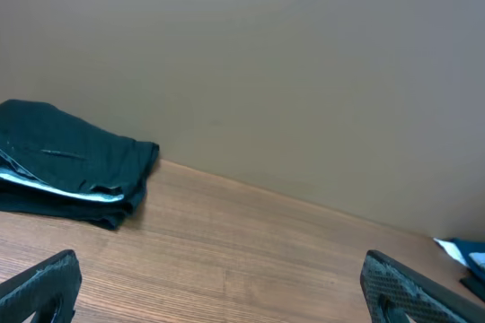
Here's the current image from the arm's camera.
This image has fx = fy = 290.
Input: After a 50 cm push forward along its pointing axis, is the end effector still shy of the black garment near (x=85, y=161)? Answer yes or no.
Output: no
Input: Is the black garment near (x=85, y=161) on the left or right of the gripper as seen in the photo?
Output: left
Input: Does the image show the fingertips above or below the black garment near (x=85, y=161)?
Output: below
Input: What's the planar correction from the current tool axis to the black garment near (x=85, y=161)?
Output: left: 21.9 cm, down: 13.0 cm
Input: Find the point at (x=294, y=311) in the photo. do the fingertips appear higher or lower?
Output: higher
